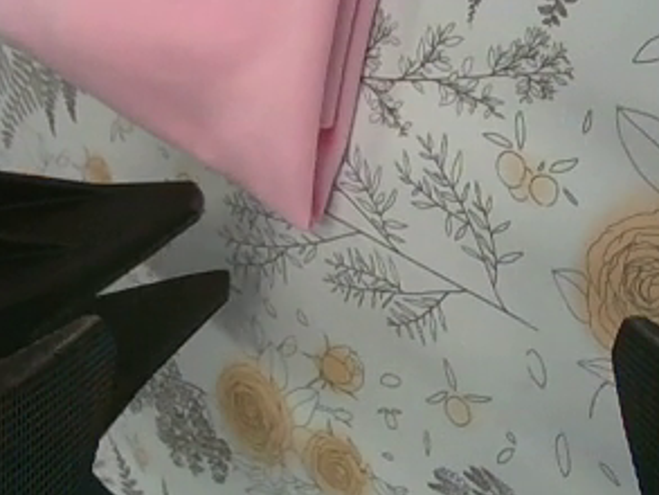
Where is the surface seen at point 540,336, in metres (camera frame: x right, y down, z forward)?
(0.056, 0.023, 0.234)

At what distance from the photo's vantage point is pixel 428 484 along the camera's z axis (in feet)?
0.910

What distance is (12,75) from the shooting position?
0.391m

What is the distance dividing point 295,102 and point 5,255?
0.295 feet

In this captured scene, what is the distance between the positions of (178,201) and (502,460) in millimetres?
119

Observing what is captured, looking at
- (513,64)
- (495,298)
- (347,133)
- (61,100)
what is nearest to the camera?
(513,64)

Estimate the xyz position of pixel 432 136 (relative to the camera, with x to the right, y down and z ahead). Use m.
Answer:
(0.028, -0.031, 0.241)

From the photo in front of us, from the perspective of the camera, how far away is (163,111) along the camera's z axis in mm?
291

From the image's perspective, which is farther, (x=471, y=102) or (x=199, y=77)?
(x=199, y=77)

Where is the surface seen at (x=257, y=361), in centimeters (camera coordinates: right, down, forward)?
(-2.6, 4.1, 32.2)

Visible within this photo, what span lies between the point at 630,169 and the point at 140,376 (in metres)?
0.153

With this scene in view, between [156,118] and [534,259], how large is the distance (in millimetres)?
138

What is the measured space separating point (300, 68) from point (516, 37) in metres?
0.064

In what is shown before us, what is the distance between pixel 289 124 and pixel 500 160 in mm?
63

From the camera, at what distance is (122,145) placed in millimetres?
346

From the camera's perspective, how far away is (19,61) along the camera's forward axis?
385 millimetres

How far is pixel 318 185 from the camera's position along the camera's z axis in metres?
0.267

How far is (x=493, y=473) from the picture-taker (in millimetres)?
258

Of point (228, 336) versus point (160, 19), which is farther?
point (228, 336)

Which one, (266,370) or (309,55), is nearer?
(309,55)

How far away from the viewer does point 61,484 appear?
12.8 centimetres

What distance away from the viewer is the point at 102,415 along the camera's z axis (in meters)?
0.145

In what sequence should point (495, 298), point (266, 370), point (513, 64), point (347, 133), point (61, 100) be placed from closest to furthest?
point (513, 64), point (495, 298), point (347, 133), point (266, 370), point (61, 100)
